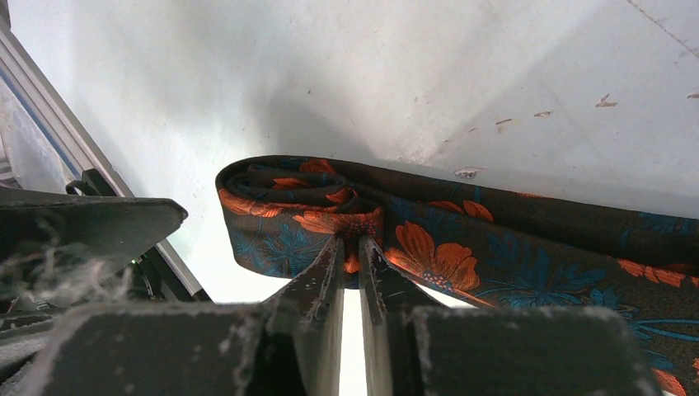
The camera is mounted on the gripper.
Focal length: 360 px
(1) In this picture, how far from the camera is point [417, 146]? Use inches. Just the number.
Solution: 5.2
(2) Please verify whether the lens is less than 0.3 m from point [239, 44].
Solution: Yes
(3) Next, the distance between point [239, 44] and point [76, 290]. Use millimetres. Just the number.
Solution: 141
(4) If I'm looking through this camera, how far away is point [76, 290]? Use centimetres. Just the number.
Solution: 16.9
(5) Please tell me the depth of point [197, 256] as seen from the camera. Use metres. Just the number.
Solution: 0.280
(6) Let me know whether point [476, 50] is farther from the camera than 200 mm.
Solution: No
